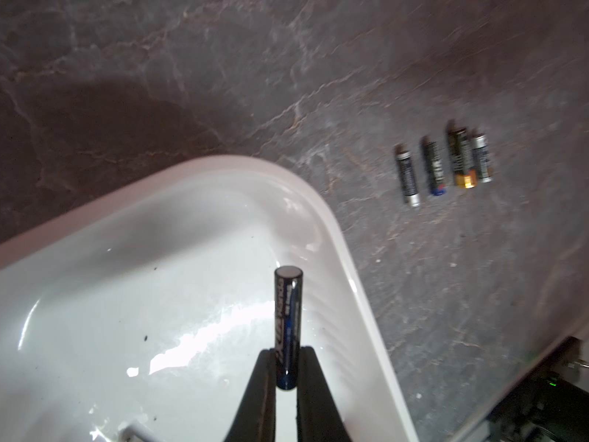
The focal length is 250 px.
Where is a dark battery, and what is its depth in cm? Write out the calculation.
Pixel: (482, 155)
Opposite edges: (477, 134), (485, 182)
Size in pixels = √((485 - 477)² + (182 - 134)²) = 49 px
True size ≈ 4.4 cm
Distance = focal length × true size / size in pixels = 250 × 4.4 / 49 = 22.4 cm
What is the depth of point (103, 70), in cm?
12.0
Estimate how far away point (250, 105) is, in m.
0.149
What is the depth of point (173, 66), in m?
0.132
